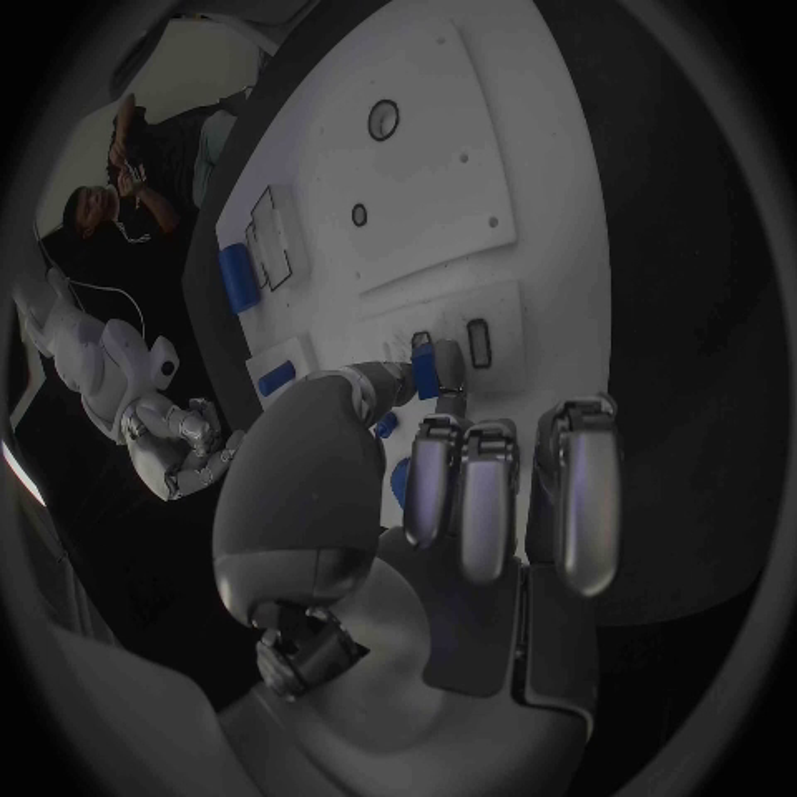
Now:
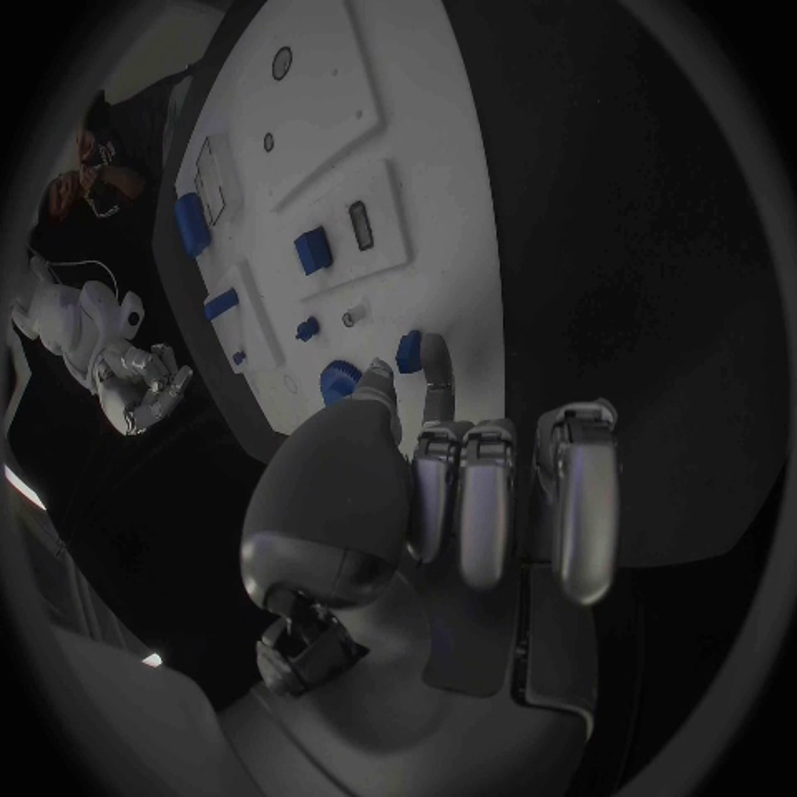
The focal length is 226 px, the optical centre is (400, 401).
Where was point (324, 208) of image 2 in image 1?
[433, 313]
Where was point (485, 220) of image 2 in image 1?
[597, 359]
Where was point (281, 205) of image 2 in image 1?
[369, 291]
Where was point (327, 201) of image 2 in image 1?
[439, 307]
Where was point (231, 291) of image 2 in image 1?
[287, 364]
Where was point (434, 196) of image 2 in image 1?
[555, 329]
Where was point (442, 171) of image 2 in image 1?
[566, 307]
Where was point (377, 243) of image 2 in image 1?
[494, 366]
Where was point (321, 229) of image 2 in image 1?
[427, 336]
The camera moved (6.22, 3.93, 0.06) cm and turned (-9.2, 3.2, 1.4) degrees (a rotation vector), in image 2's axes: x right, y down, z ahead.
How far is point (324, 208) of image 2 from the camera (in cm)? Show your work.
Match in image 1: (433, 313)
Lens distortion: too large to triangulate
Estimated depth ≈ 12.5 cm
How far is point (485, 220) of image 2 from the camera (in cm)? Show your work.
Match in image 1: (597, 359)
Lens distortion: too large to triangulate
Estimated depth ≈ 10.1 cm
